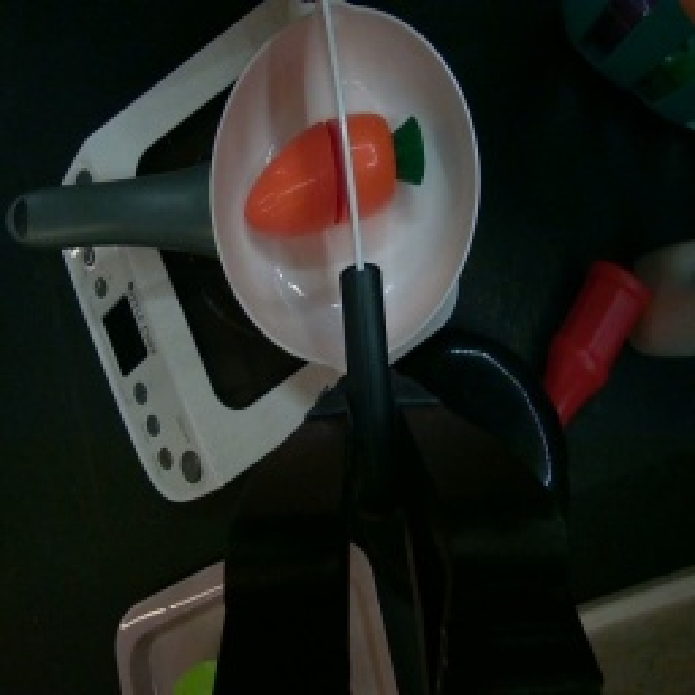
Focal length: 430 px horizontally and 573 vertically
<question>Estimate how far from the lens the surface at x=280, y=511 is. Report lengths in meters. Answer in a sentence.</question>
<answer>The surface at x=280, y=511 sits 0.077 m from the camera.</answer>
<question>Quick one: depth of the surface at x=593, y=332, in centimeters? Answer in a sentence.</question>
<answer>Seen from the camera, the surface at x=593, y=332 lies at a depth of 21.5 cm.</answer>
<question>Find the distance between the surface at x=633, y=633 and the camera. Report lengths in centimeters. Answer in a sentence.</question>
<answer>From where the picture was taken, the surface at x=633, y=633 is about 21.4 cm away.</answer>
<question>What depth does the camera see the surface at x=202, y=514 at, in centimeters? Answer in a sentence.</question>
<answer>The estimated depth of the surface at x=202, y=514 from the camera is 23.7 cm.</answer>
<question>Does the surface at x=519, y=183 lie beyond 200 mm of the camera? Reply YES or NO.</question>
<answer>YES</answer>
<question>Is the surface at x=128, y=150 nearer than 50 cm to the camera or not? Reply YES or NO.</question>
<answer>YES</answer>
